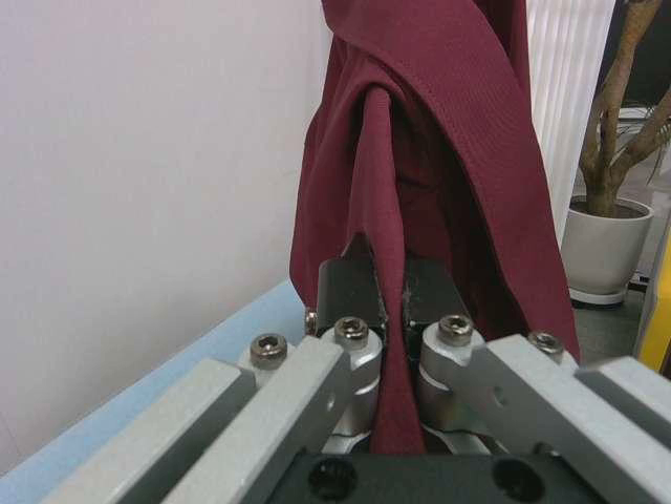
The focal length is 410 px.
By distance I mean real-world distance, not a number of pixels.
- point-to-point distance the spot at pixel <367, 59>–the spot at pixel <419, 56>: 2 cm.
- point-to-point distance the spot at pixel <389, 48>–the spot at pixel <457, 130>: 5 cm.
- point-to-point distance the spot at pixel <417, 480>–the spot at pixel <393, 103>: 15 cm.
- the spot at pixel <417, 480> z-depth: 8 cm.
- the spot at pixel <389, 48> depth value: 18 cm.
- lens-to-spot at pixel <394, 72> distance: 18 cm.
